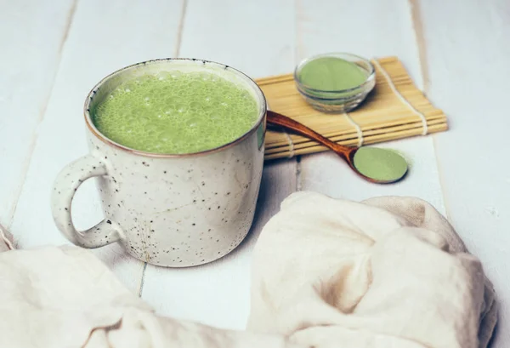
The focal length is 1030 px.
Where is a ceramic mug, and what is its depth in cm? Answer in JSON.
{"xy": [167, 185], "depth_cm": 57.4}
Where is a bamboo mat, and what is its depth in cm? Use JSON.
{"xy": [367, 115], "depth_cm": 73.5}
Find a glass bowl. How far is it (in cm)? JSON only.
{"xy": [337, 95], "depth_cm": 72.4}
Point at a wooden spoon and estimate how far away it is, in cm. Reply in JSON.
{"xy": [328, 144], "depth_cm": 70.6}
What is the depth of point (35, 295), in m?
0.58
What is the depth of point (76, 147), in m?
0.72
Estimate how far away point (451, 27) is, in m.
0.86
